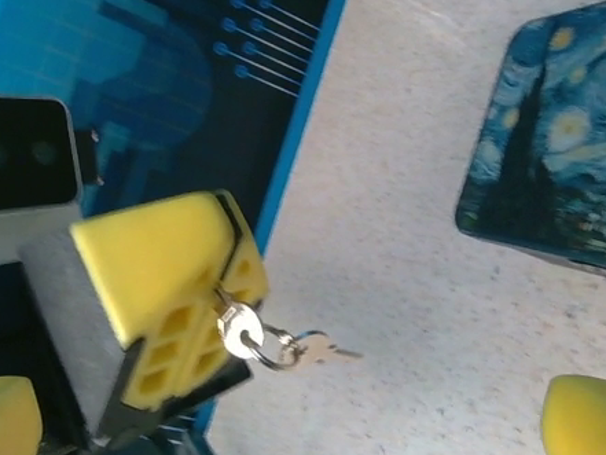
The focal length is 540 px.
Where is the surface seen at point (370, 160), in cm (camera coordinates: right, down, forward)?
(7.0, -7.1, 56.5)

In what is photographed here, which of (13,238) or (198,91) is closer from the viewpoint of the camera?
(13,238)

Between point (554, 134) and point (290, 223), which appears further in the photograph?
point (290, 223)

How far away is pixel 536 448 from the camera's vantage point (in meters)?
0.315

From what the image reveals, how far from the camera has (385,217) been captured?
0.509 m

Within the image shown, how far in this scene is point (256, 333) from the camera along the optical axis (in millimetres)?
146

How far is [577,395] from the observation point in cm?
8.6

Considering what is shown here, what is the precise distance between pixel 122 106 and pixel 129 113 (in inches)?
0.50

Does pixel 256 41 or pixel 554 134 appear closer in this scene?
pixel 554 134

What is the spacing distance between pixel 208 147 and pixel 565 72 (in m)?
0.564

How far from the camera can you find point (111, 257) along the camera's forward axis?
0.430ft

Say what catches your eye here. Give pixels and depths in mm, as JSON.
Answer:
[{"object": "key", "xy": [241, 331], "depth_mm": 148}]

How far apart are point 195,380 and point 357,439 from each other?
32.1 centimetres

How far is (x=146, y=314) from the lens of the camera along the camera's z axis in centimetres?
12.8

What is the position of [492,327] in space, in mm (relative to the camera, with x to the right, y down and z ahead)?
(125, 66, 364)

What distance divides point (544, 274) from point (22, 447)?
1.050 ft

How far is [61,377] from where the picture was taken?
159mm

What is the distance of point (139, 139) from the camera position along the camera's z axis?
727 millimetres
